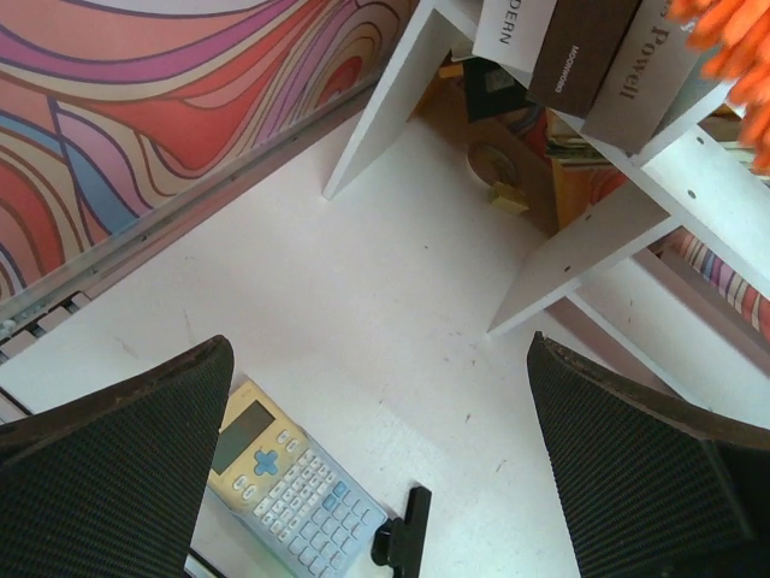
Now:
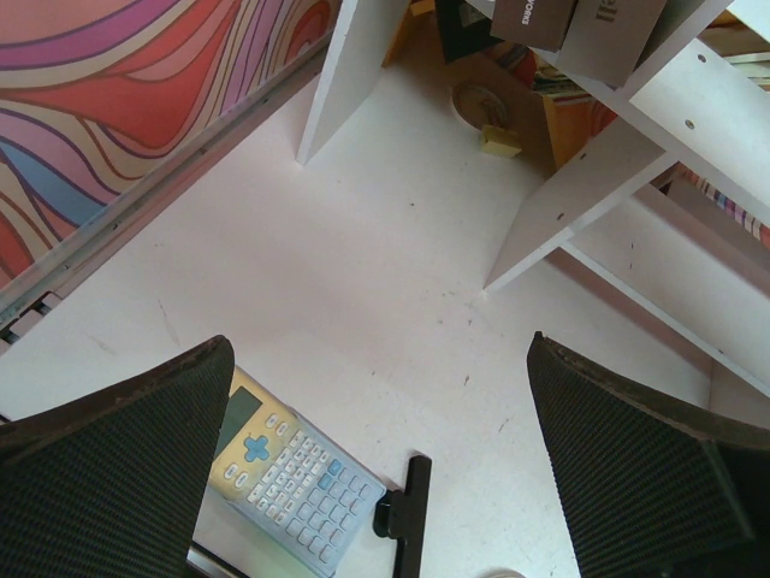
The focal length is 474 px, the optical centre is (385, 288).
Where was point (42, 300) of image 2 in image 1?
[71, 298]
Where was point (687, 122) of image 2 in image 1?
[689, 191]
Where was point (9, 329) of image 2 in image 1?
[36, 323]
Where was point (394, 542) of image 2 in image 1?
[390, 571]
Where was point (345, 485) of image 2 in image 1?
[349, 508]
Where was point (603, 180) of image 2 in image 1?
[609, 238]
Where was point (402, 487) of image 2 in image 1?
[401, 516]
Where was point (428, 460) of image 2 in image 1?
[428, 492]
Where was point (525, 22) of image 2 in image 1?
[558, 90]
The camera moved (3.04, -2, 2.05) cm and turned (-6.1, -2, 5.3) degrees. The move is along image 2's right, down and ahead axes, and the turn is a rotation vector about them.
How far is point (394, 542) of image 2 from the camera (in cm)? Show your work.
Same point in image 1: (390, 571)
Lens distortion: small
Corrected for the turn = (390, 571) rotated by (6.1, 2, -5.3) degrees = (428, 505)
Parallax in y = 505 - 542 = -37 px
Pixels from centre = 505 - 288 = 217 px
Depth = (focal length × move down - pixels from centre × move ahead) / parallax = (474 × (-2) - 217 × 2.05) / (-37) = (-948 - 444.85) / (-37) = -1392.85 / (-37) = 37.6 cm
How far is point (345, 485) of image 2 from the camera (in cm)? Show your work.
Same point in image 1: (349, 508)
Lens distortion: small
Corrected for the turn = (349, 508) rotated by (6.1, 2, -5.3) degrees = (384, 451)
Parallax in x = 384 - 345 = 39 px
Pixels from centre = 384 - 385 = -1 px
Depth = (focal length × move right - pixels from centre × move ahead) / parallax = (474 × 3.04 - (-1) × 2.05) / 39 = (1440.96 - (-2.05)) / 39 = 1443.01 / 39 = 37.0 cm
